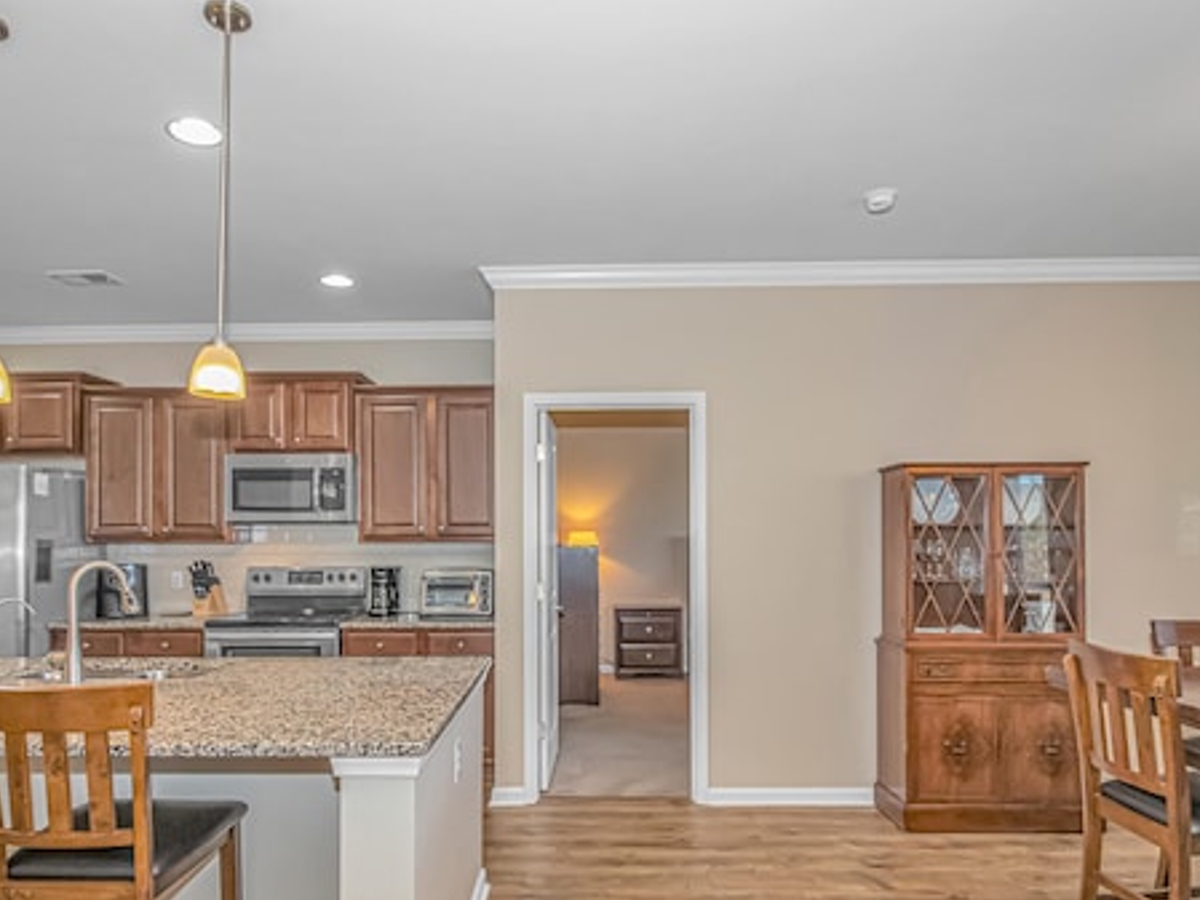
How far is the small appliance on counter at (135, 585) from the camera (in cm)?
521.5
